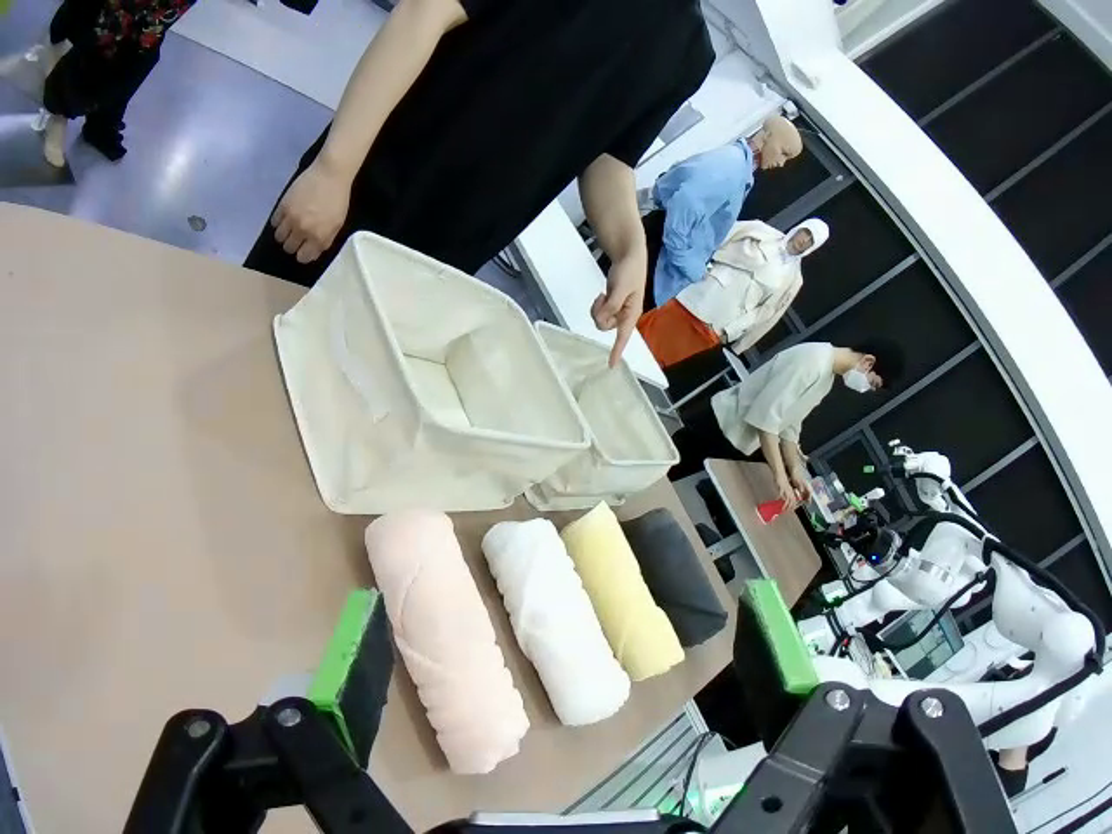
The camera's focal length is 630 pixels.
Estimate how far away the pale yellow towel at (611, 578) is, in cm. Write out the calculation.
Physical span ≈ 20.4 cm
Endpoints: (582, 519), (659, 673)
Span in pixels = sqrt((659 - 582)^2 + (673 - 519)^2) = 172 px
Depth = focal length * physical span / span in pixels = 630 * 20.4 / 172 = 74.7 cm
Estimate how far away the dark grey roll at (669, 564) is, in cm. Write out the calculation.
Physical span ≈ 20.2 cm
Endpoints: (645, 515), (706, 638)
Span in pixels = sqrt((706 - 645)^2 + (638 - 515)^2) = 137 px
Depth = focal length * physical span / span in pixels = 630 * 20.2 / 137 = 92.9 cm
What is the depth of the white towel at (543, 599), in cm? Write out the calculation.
Physical span ≈ 21.3 cm
Endpoints: (506, 522), (602, 719)
Span in pixels = sqrt((602 - 506)^2 + (719 - 522)^2) = 219 px
Depth = focal length * physical span / span in pixels = 630 * 21.3 / 219 = 61.3 cm
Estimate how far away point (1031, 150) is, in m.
3.021
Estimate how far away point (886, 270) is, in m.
3.755
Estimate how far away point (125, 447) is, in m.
0.370
